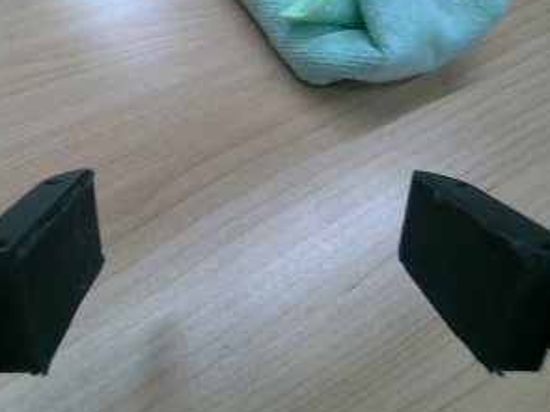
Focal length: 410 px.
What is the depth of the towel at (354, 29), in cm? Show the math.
Real size: about 10.2 cm
Edges: (263, 29), (489, 29)
Size in pixels = 489 - 263 = 226 px
Depth = focal length * real size / size in pixels = 410 * 10.2 / 226 = 18.5 cm
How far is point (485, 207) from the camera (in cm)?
8.2
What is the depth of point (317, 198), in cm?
16.4
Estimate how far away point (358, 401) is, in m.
0.126
